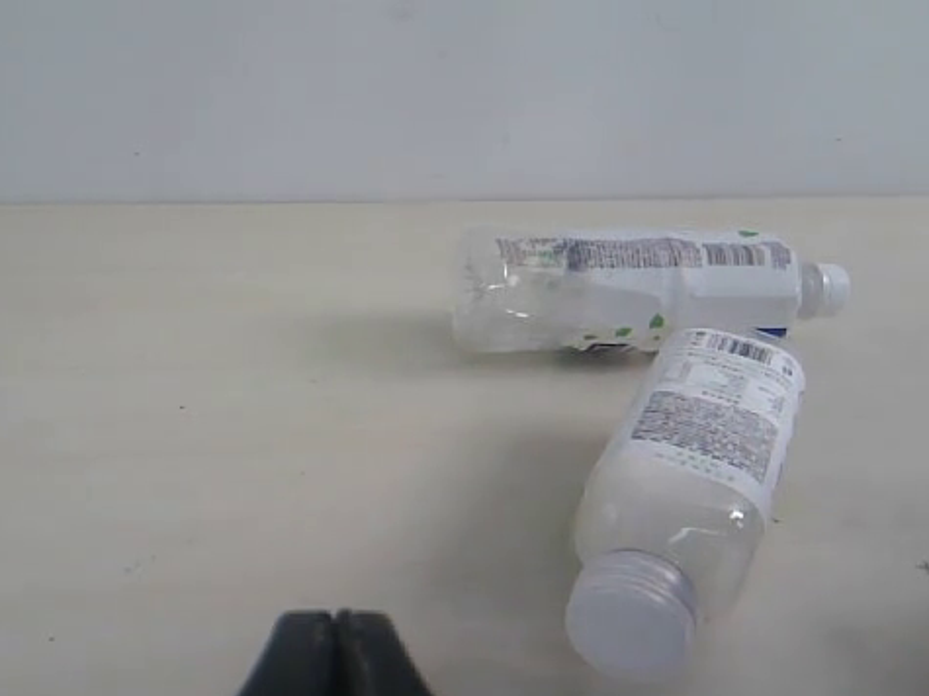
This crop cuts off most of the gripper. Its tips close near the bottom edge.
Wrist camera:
The side-to-side move that centers the gripper on the bottle at 673,513 is 11.4 centimetres to the right.
Along the gripper's pointing direction, the bottle at 673,513 lies ahead of the fingertips by 19.6 centimetres.
